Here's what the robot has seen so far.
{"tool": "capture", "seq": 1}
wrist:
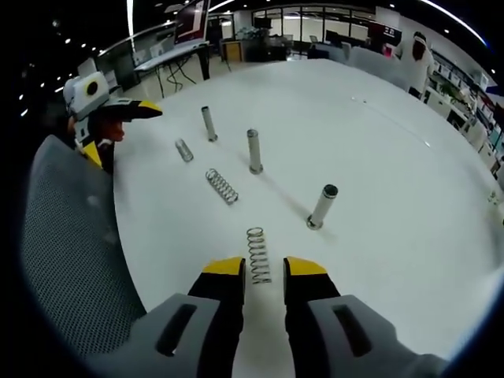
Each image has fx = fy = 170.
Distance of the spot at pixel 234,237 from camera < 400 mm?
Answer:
Yes.
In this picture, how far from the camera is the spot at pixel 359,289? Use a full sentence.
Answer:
The estimated depth of the spot at pixel 359,289 from the camera is 112 mm.
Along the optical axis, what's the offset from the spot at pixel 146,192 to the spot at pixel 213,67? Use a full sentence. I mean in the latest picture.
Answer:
With the spot at pixel 146,192 set to zero depth, the spot at pixel 213,67 sits at 3083 mm.
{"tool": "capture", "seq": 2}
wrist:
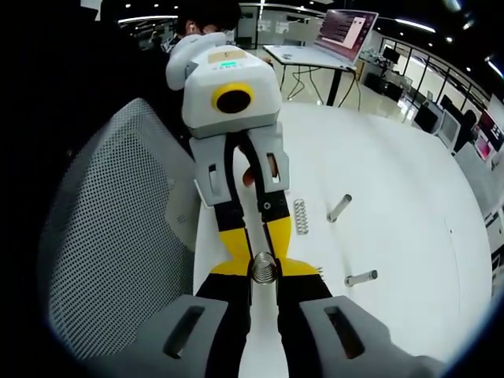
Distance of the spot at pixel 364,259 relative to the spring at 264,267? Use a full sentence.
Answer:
The 3D distance between the spring at 264,267 and the spot at pixel 364,259 comes to 181 mm.
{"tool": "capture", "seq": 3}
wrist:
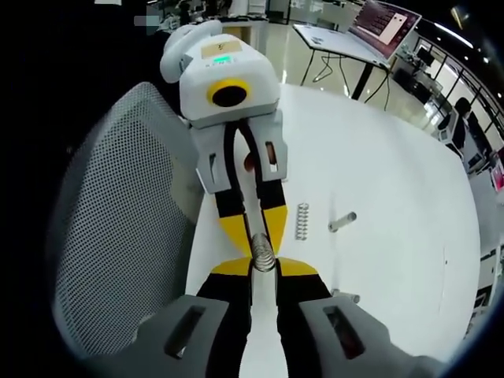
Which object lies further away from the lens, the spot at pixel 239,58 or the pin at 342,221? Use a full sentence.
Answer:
Looking at the spot at pixel 239,58 and the pin at 342,221, the one further back is the pin at 342,221.
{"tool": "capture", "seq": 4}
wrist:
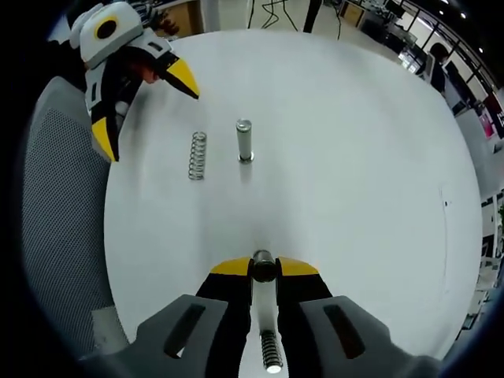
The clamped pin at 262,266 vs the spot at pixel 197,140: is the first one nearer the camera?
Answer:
Yes.
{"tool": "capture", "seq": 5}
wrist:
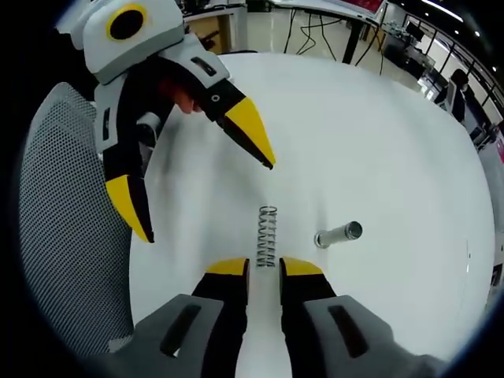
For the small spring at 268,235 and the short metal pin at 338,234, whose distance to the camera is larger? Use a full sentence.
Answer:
Out of the small spring at 268,235 and the short metal pin at 338,234, the one further from the camera is the small spring.
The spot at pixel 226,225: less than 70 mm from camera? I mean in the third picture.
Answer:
No.
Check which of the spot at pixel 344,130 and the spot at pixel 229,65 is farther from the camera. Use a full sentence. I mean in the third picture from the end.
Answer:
Comparing the spot at pixel 344,130 with the spot at pixel 229,65, the object at greater depth is the spot at pixel 344,130.
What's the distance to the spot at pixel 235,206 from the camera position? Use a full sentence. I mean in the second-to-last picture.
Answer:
The photo places the spot at pixel 235,206 at a depth of 159 mm.
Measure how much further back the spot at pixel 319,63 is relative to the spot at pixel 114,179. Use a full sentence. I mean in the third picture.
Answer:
The depth offset of the spot at pixel 319,63 relative to the spot at pixel 114,179 is 1499 mm.
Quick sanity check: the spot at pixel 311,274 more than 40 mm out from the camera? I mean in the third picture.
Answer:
Yes.
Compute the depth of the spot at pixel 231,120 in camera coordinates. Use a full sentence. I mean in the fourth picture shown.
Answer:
Measured from the camera, the spot at pixel 231,120 is 189 mm away.
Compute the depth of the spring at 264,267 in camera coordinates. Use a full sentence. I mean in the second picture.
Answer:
The camera depth at the spring at 264,267 is 112 mm.
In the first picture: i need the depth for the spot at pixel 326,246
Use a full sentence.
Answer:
The spot at pixel 326,246 appears at a camera distance of 145 mm.
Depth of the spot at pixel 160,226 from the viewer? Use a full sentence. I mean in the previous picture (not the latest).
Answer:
The estimated depth of the spot at pixel 160,226 from the camera is 150 mm.
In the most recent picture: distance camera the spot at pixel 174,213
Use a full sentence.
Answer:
The camera depth at the spot at pixel 174,213 is 151 mm.
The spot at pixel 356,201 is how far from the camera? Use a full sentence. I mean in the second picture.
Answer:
The range from the camera to the spot at pixel 356,201 is 258 mm.
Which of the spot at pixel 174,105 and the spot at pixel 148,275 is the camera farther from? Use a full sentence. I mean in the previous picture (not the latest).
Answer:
As for the spot at pixel 174,105 and the spot at pixel 148,275, the farther away is the spot at pixel 174,105.
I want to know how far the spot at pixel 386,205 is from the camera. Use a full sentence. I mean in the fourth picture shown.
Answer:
The camera depth at the spot at pixel 386,205 is 165 mm.
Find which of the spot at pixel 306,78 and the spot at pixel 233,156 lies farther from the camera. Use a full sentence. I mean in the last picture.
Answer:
For the spot at pixel 306,78 versus the spot at pixel 233,156, the deeper object is the spot at pixel 306,78.
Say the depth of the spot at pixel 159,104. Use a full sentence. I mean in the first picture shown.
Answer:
The camera is separated from the spot at pixel 159,104 by 426 mm.
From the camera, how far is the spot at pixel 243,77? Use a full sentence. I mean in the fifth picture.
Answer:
The z-distance from the camera to the spot at pixel 243,77 is 244 mm.
